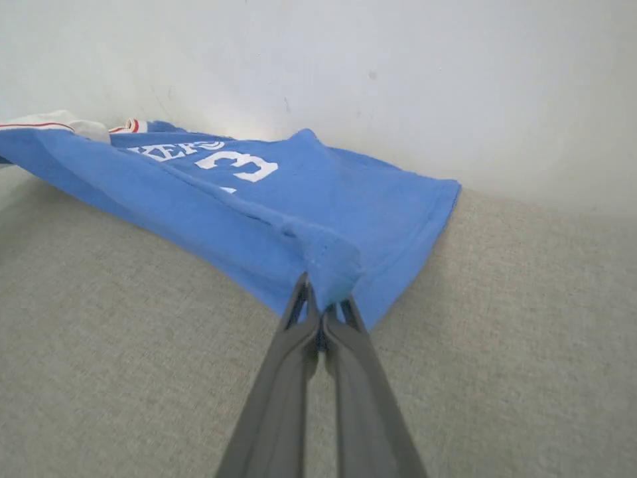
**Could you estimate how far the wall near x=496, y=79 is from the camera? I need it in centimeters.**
33.2

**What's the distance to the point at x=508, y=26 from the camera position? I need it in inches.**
11.7

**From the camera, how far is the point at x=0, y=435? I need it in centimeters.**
15.9

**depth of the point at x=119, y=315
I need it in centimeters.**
20.4

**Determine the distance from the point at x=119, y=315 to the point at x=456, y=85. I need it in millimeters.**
379

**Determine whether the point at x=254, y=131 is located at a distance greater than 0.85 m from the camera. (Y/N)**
N

